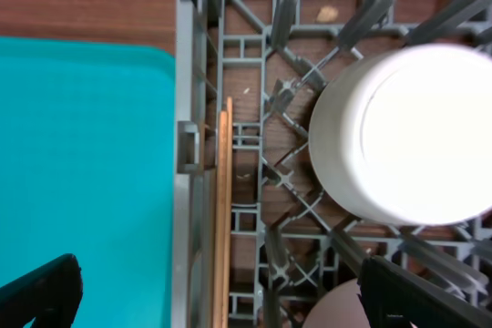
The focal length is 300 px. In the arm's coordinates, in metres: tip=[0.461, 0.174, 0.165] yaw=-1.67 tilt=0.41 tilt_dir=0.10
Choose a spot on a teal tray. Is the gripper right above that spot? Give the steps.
Teal tray: at (54, 109)
Spot straight below the gripper: (237, 198)
Error right in the picture ~ -0.174 m
Error up in the picture ~ 0.079 m
Picture right, in the arm's axes = (cos(yaw), sin(yaw)) = (cos(-1.67), sin(-1.67)) = (-0.099, -0.995)
Picture up, in the arm's axes = (-sin(yaw), cos(yaw)) = (0.995, -0.099)
Move = error right * picture right + error up * picture up = -0.174 * (-0.099, -0.995) + 0.079 * (0.995, -0.099) = (0.096, 0.165) m
Goal = tip + move = (0.461, 0.174) + (0.096, 0.165) = (0.557, 0.339) m
Length of the move = sqrt(0.096**2 + 0.165**2) = 0.191 m
Lined up (within 0.02 m)? 0.191 >= 0.02, so no
